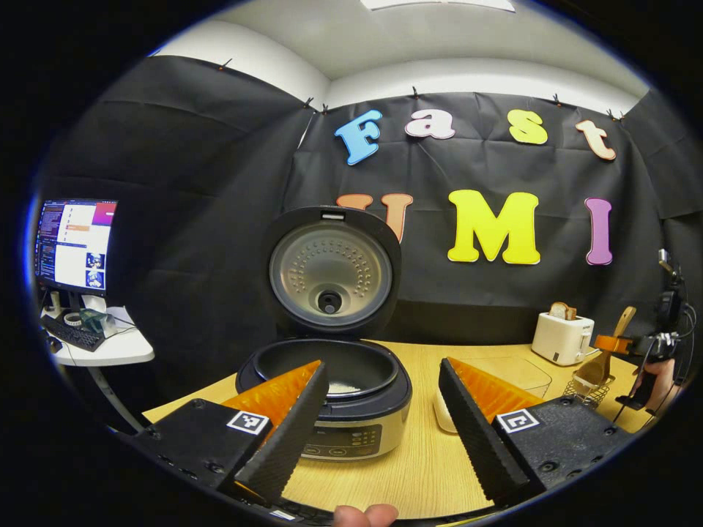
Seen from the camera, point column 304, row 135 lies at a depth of 41.1 inches.
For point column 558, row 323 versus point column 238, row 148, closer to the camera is point column 558, row 323.
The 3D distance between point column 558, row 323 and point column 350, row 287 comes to 23.5 inches.
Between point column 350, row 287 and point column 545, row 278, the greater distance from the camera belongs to point column 545, row 278.
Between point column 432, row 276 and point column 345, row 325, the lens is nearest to point column 345, row 325.
